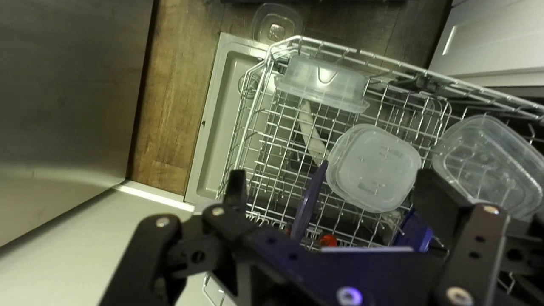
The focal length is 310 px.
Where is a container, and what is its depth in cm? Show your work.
Position in the image: (375, 160)
Opposite edges: (353, 204), (389, 133)
Span in the image = sqrt((389 - 353)**2 + (204 - 133)**2) = 80 px
True span ~ 14.7 cm
Depth = focal length * true span / span in the image = 310 * 14.7 / 80 = 57.0 cm
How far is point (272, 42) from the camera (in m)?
1.104
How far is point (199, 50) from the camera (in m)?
1.189
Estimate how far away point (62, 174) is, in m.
0.874
